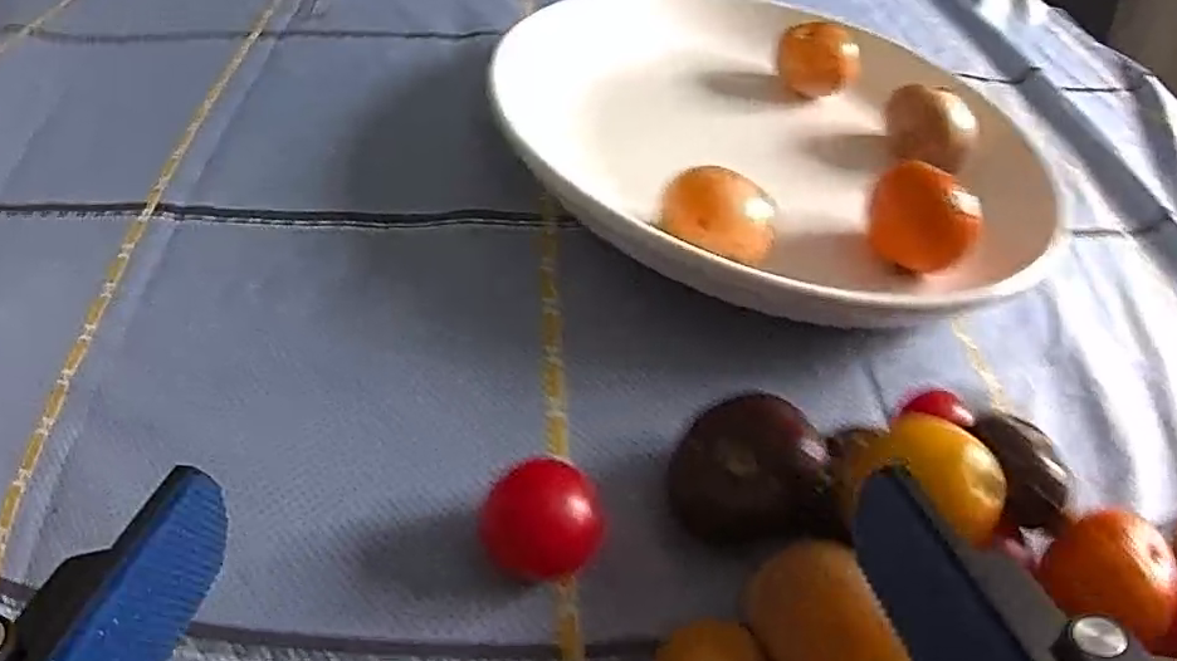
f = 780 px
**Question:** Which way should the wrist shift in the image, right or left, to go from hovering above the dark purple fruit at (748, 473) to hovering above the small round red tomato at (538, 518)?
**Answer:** left

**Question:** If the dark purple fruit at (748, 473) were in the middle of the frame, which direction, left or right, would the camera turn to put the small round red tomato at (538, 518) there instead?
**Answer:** left

